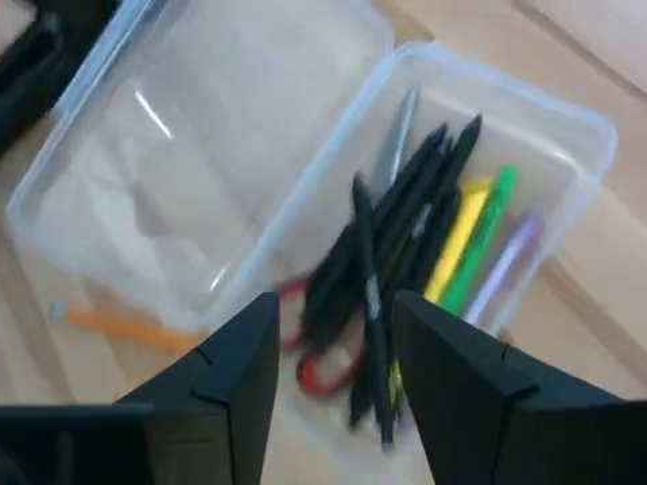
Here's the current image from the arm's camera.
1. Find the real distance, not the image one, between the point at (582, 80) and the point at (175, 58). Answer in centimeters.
28.7
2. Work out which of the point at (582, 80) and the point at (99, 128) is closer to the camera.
point at (582, 80)
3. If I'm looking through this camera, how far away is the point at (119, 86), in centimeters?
36.1
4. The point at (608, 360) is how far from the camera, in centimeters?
22.2
